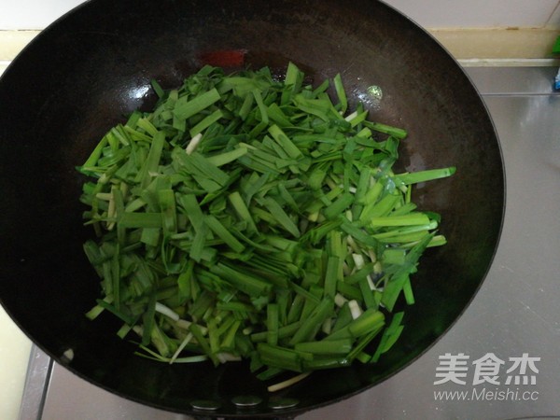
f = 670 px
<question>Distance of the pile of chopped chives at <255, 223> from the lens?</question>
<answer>about 45.9cm</answer>
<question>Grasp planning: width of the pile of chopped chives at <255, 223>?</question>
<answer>about 25.0cm</answer>
